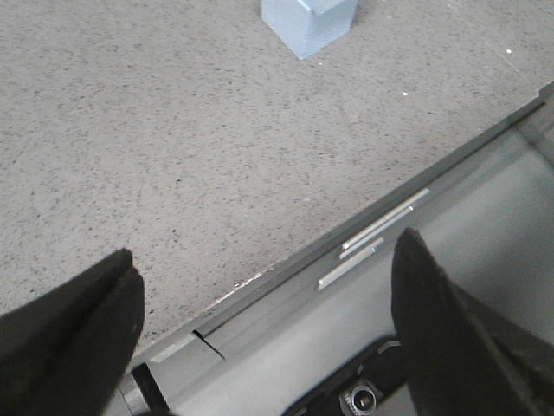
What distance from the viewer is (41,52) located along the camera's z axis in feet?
1.24

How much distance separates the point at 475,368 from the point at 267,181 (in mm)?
270

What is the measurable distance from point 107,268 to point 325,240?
26.5 cm

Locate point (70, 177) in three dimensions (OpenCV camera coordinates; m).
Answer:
(-0.161, -0.009, 0.332)

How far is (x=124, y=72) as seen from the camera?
0.37m

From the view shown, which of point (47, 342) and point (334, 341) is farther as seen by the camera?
point (334, 341)

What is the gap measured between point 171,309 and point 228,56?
0.22 metres

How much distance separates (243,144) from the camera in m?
0.35

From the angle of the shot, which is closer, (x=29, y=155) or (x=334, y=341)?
(x=29, y=155)

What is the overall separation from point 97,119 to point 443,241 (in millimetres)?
1104

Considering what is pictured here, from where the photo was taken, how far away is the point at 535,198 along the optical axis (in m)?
1.31

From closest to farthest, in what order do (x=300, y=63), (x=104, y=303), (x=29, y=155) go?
1. (x=104, y=303)
2. (x=29, y=155)
3. (x=300, y=63)

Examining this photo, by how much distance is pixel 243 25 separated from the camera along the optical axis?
15.75 inches

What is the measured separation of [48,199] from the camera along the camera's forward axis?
32.3 cm

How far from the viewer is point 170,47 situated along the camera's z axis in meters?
0.39

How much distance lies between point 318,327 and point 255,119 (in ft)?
2.56

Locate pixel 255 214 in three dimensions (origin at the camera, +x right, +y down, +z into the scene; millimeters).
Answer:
(-17, 20, 327)

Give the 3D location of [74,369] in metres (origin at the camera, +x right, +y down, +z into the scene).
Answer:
(-0.037, 0.033, 0.078)

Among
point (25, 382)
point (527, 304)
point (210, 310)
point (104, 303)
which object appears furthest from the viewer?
point (527, 304)

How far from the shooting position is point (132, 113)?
358 mm

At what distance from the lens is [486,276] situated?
120.6cm

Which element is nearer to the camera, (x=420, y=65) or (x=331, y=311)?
(x=420, y=65)

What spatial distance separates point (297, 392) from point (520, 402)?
3.311 ft
